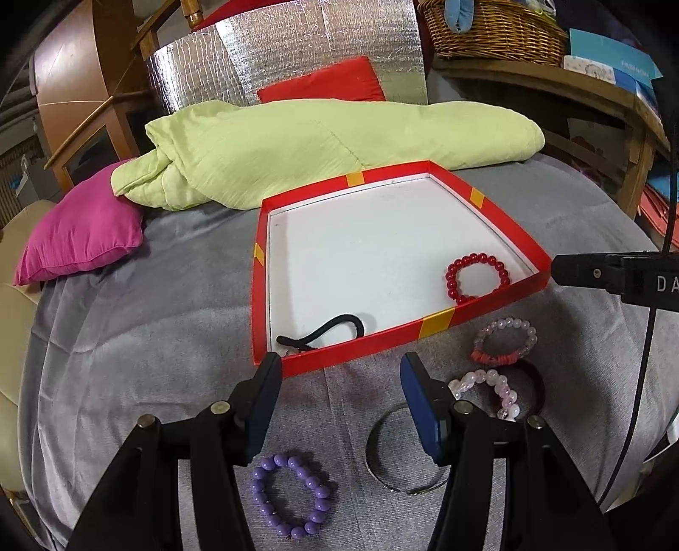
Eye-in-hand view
| farther target (the rolled lime-green quilt seen at 340,144, the grey blanket seen at 127,339) | the rolled lime-green quilt |
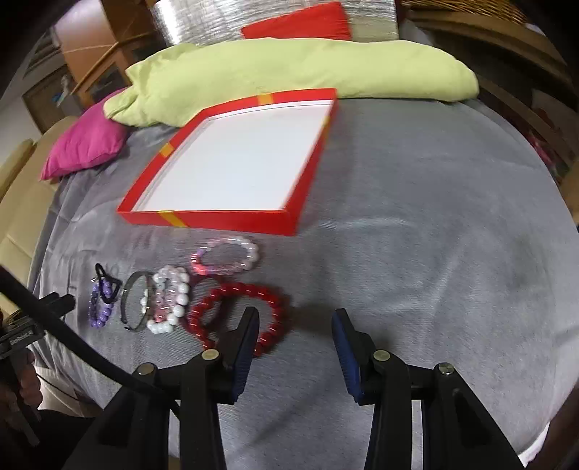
| farther target (the grey fabric cover seen at 416,224, the empty red cardboard box seen at 203,217) | the empty red cardboard box |
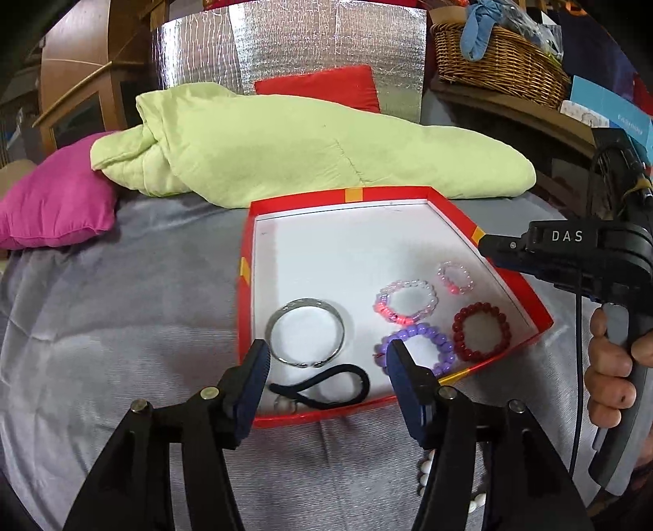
| farther target (the spot at 459,166, the red cushion seen at 323,85) | the red cushion seen at 323,85 |
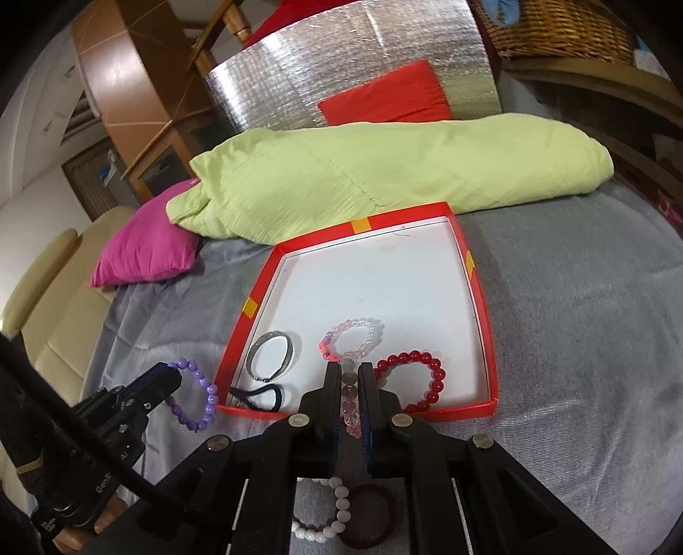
| farther target (the red tray seen at 485,329, the spot at 526,283) | the spot at 526,283 |
